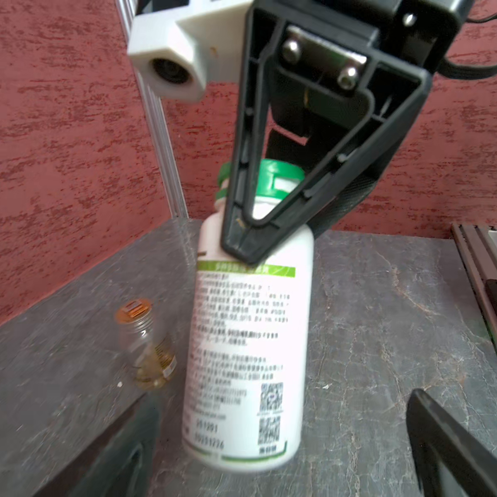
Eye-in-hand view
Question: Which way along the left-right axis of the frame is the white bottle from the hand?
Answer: left

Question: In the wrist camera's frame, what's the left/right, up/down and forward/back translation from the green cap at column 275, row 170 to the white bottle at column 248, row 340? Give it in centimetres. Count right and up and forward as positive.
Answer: [-0.9, -5.8, -1.4]

